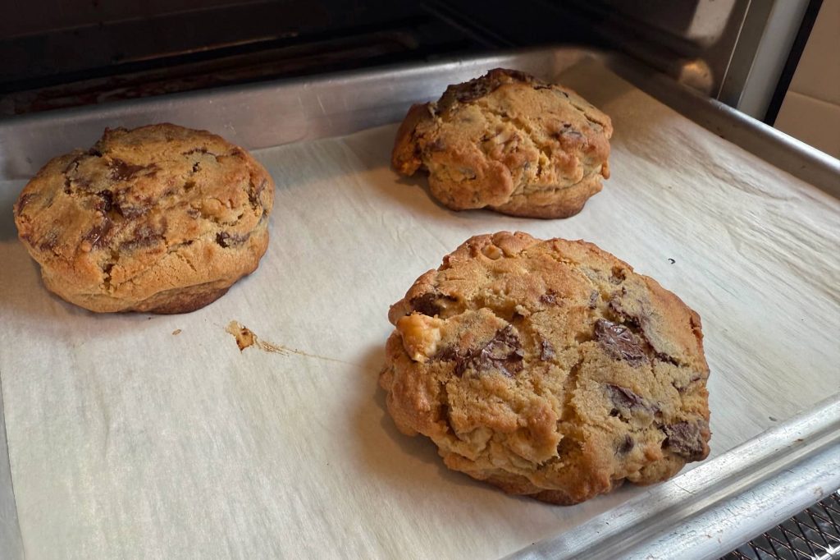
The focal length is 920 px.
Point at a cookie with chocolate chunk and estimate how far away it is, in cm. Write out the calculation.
Pixel: (549, 369)
Endpoints: (392, 323), (707, 411)
Size in pixels = sqrt((707 - 392)**2 + (411 - 323)**2) = 327 px
Real size ~ 9.8 cm
Depth = focal length * real size / size in pixels = 920 * 9.8 / 327 = 27.6 cm
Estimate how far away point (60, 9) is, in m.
0.408
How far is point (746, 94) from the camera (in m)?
0.402
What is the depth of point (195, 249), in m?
0.310
